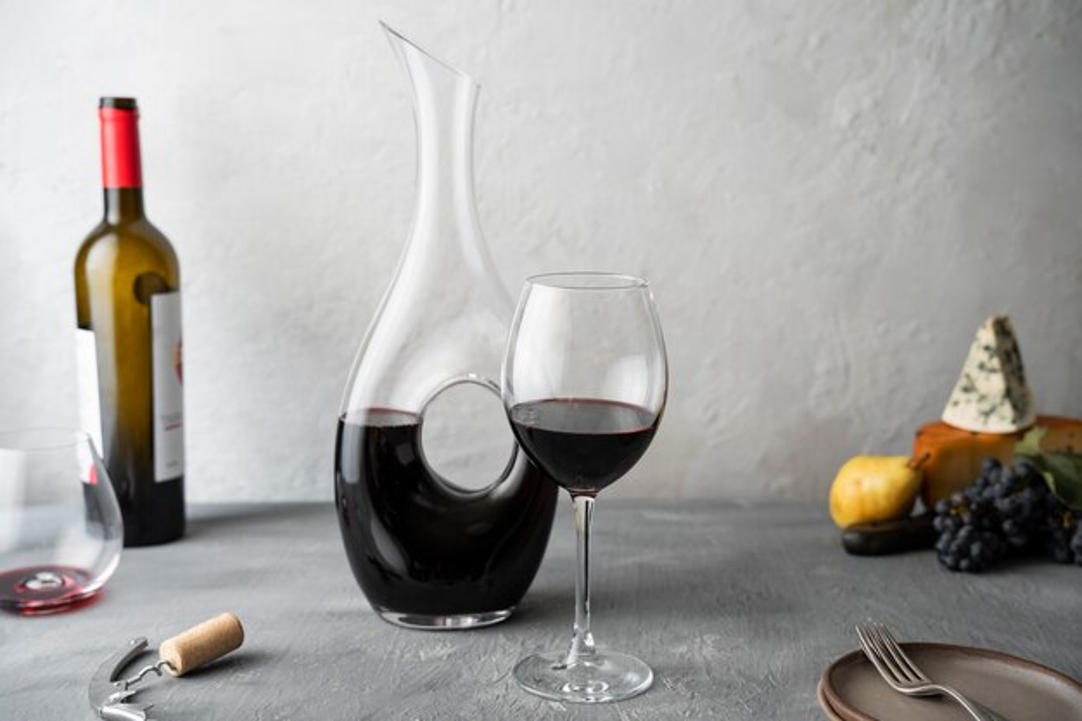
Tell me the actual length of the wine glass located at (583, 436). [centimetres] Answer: 24
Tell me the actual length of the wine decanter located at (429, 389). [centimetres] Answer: 34
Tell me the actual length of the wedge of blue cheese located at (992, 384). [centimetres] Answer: 8
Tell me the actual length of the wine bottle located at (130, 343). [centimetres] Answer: 30
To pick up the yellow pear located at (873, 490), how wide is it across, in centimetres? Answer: 5
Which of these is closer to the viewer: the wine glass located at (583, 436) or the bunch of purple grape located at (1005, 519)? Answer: wine glass
